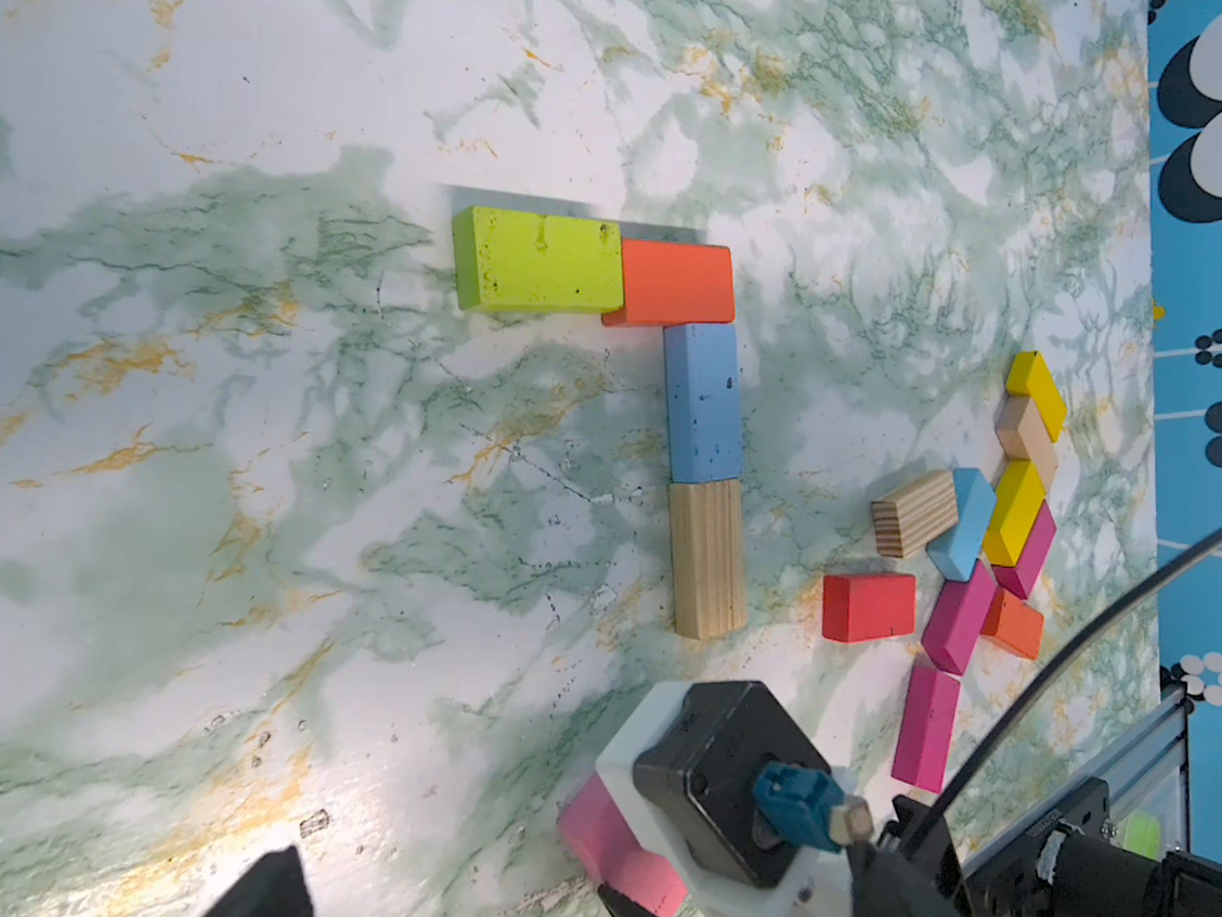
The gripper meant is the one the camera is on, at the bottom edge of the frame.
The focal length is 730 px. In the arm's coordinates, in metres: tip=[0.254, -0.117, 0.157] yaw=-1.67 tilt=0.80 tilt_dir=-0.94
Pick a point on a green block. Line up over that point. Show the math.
Green block: pixel (533, 262)
Going straight down, the gripper lands at: (262, 679)
Offset right in the picture ≈ 0.081 m
Offset up in the picture ≈ 0.123 m
Picture right, in the arm's axes = (cos(yaw), sin(yaw)) = (cos(-1.67), sin(-1.67)) = (-0.099, -0.995)
Picture up, in the arm's axes = (-sin(yaw), cos(yaw)) = (0.995, -0.099)
Move = offset right * picture right + offset up * picture up = 0.081 * (-0.099, -0.995) + 0.123 * (0.995, -0.099) = (0.114, -0.093) m
New position = tip + move = (0.254, -0.117) + (0.114, -0.093) = (0.368, -0.210) m
Length of the move = sqrt(0.114^2 + (-0.093)^2) = 0.147 m
Lined up to begin with (within 0.02 m)? 0.147 >= 0.02, so no
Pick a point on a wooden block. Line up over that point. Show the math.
Wooden block: pixel (699, 506)
Going straight down, the gripper lands at: (262, 679)
Offset right in the picture ≈ 0.164 m
Offset up in the picture ≈ 0.045 m
Picture right, in the arm's axes = (cos(yaw), sin(yaw)) = (cos(-1.67), sin(-1.67)) = (-0.099, -0.995)
Picture up, in the arm's axes = (-sin(yaw), cos(yaw)) = (0.995, -0.099)
Move = offset right * picture right + offset up * picture up = 0.164 * (-0.099, -0.995) + 0.045 * (0.995, -0.099) = (0.029, -0.168) m
New position = tip + move = (0.254, -0.117) + (0.029, -0.168) = (0.283, -0.285) m
Length of the move = sqrt(0.029^2 + (-0.168)^2) = 0.170 m
Lined up to begin with (within 0.02 m)? 0.170 >= 0.02, so no
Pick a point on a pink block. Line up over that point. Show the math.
Pink block: pixel (620, 863)
Going straight down, the gripper lands at: (262, 679)
Offset right in the picture ≈ 0.122 m
Offset up in the picture ≈ -0.076 m
Picture right, in the arm's axes = (cos(yaw), sin(yaw)) = (cos(-1.67), sin(-1.67)) = (-0.099, -0.995)
Picture up, in the arm's axes = (-sin(yaw), cos(yaw)) = (0.995, -0.099)
Move = offset right * picture right + offset up * picture up = 0.122 * (-0.099, -0.995) + (-0.076) * (0.995, -0.099) = (-0.088, -0.114) m
New position = tip + move = (0.254, -0.117) + (-0.088, -0.114) = (0.166, -0.231) m
Length of the move = sqrt((-0.088)^2 + (-0.114)^2) = 0.144 m
Lined up to begin with (within 0.02 m)? 0.144 >= 0.02, so no
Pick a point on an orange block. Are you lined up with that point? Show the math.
Orange block: pixel (677, 276)
Going straight down, the gripper lands at: (262, 679)
Offset right in the picture ≈ 0.148 m
Offset up in the picture ≈ 0.129 m
Picture right, in the arm's axes = (cos(yaw), sin(yaw)) = (cos(-1.67), sin(-1.67)) = (-0.099, -0.995)
Picture up, in the arm's axes = (-sin(yaw), cos(yaw)) = (0.995, -0.099)
Move = offset right * picture right + offset up * picture up = 0.148 * (-0.099, -0.995) + 0.129 * (0.995, -0.099) = (0.114, -0.160) m
New position = tip + move = (0.254, -0.117) + (0.114, -0.160) = (0.368, -0.277) m
Length of the move = sqrt(0.114^2 + (-0.160)^2) = 0.196 m
Lined up (within 0.02 m)? 0.196 >= 0.02, so no
